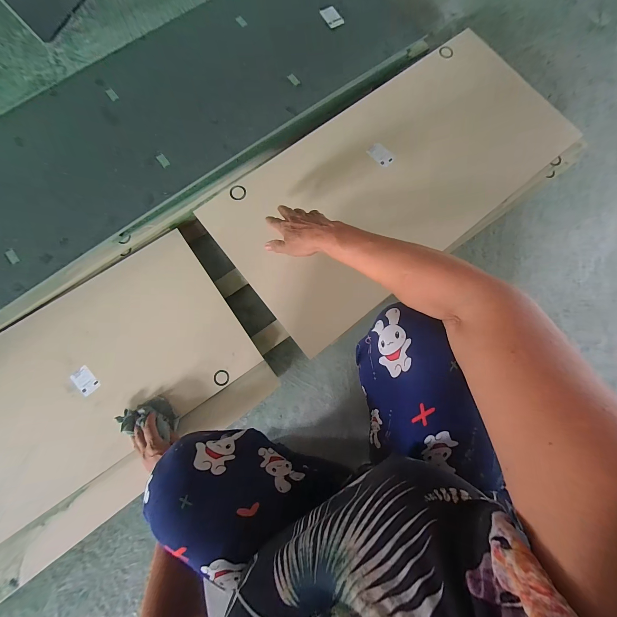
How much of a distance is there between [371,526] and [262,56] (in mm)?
883

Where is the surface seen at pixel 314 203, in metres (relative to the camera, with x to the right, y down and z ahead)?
(0.013, -0.218, 0.551)

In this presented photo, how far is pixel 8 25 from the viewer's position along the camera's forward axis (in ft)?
2.33

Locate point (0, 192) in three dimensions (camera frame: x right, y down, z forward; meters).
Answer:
(-0.614, -0.231, 0.528)

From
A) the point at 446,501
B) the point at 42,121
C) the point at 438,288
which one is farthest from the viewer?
the point at 42,121

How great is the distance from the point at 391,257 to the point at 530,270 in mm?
649

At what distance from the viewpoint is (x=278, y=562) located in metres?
0.24

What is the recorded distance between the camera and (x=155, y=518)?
0.25m

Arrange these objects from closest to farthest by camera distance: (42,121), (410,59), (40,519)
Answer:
(40,519), (42,121), (410,59)

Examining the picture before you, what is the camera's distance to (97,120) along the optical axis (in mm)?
562

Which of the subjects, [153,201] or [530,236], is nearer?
[153,201]

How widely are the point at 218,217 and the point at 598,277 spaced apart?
0.98m

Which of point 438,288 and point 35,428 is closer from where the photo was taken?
point 438,288

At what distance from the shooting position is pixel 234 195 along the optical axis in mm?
542

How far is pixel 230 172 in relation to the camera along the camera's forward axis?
25.84 inches

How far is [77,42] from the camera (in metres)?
0.71

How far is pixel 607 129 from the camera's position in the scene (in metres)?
0.78

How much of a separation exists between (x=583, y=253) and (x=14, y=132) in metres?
1.39

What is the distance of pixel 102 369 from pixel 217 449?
1.414 ft

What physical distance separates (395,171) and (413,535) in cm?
60.6

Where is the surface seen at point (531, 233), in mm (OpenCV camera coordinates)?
(612, -207, 726)

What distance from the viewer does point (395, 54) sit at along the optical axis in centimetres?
69.0

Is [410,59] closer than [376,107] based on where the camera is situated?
No
